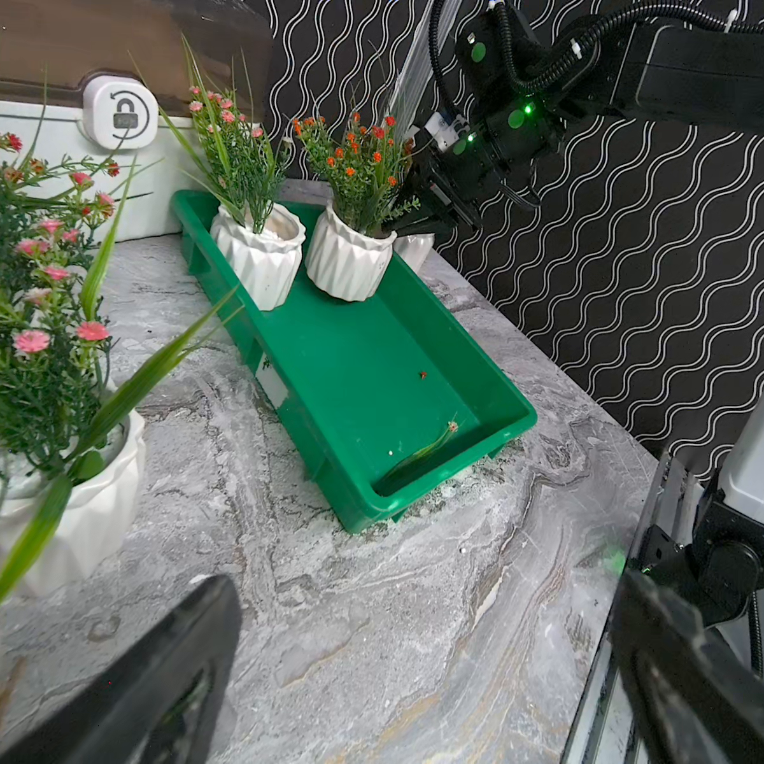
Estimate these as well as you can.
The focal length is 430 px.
Query: State the lateral offset of the pot at (350, 258) with respect to the gripper tips. In inches, please.
Result: left: 3.5
Query: I want to know how far the pot at (350, 258) is from the camera. In inches, please.
Result: 18.7
Query: How much further along its pointing direction must the tool tip go to reach the level of the orange-flowered potted gypsophila at (363, 160) in inches?
Result: 16.7
